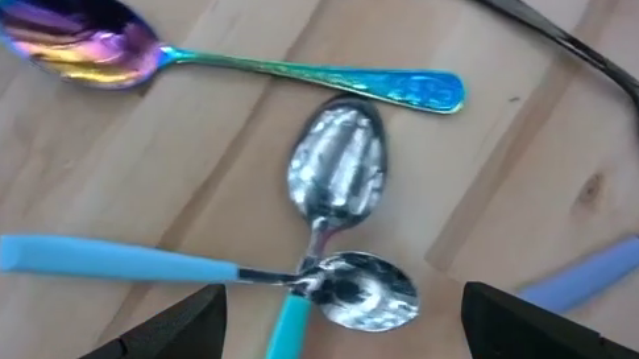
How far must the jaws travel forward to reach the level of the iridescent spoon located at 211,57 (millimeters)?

Roughly 86 millimeters.

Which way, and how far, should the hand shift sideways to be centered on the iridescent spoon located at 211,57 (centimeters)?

4.8 centimeters left or so.

